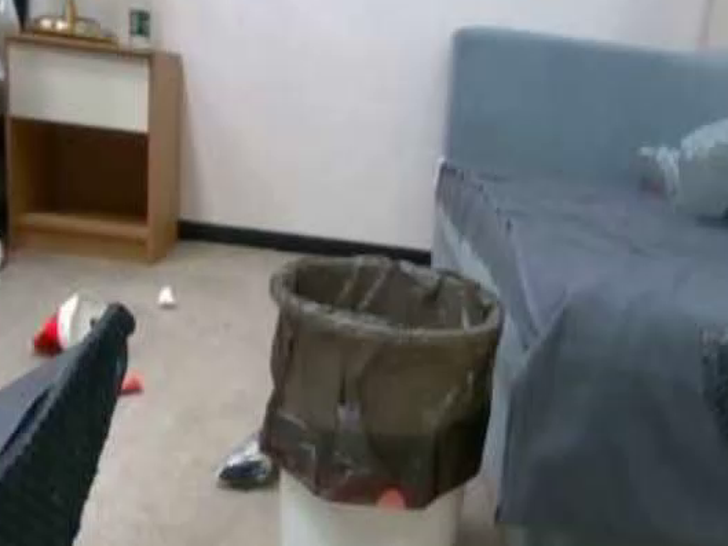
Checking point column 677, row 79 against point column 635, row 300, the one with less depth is point column 635, row 300.
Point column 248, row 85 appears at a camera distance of 1.99 m.
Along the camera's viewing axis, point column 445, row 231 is 1.52 m out.
